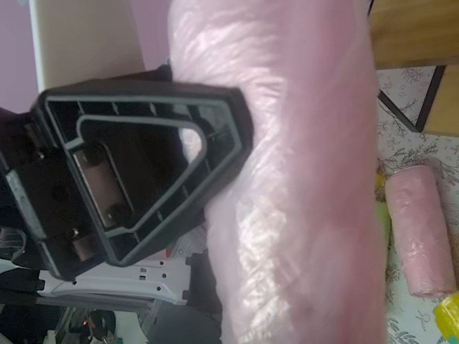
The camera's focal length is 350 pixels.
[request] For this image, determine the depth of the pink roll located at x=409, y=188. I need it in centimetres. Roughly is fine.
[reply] Roughly 42 cm.
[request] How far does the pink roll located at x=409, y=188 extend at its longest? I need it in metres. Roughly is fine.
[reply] Roughly 0.14 m.
